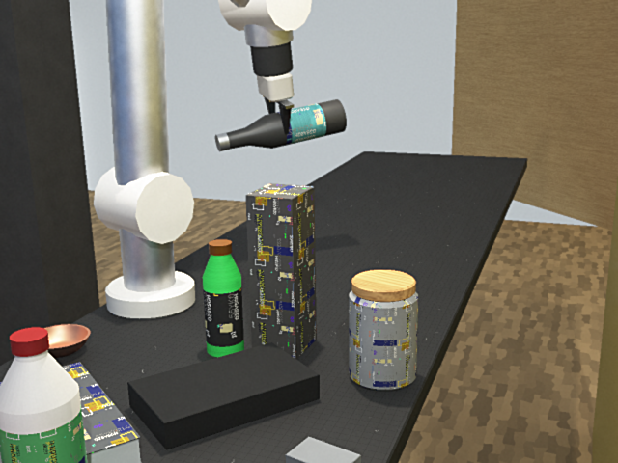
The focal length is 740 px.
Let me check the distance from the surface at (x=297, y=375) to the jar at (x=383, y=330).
11.2 cm

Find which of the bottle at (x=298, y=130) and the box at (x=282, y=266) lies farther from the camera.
The bottle

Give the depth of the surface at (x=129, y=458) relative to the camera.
73.8 cm

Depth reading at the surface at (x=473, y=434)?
251.0 cm

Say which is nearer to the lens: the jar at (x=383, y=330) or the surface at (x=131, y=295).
The jar at (x=383, y=330)

